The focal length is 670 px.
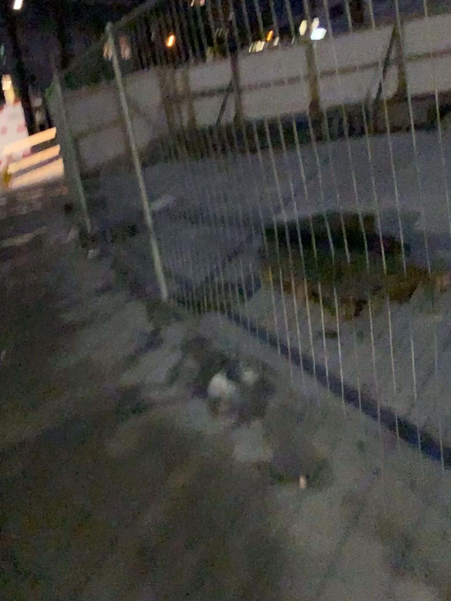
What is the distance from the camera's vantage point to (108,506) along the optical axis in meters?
2.68

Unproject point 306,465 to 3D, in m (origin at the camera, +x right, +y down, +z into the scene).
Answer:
(0.32, 0.66, 2.71)

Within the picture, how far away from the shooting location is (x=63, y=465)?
308 centimetres

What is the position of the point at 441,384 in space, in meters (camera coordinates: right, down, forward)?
(0.99, 0.38, 3.15)

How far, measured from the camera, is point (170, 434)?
3198mm

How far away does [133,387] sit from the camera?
3.85 meters

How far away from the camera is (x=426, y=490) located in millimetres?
2307

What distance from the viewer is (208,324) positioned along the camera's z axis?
377 cm

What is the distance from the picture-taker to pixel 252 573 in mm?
2183

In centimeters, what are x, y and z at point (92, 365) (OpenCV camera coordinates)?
(-86, 42, 431)

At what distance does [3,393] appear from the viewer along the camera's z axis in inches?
161

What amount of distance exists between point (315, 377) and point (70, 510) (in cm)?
112

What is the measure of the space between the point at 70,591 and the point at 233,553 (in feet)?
1.82

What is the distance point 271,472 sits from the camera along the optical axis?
107 inches
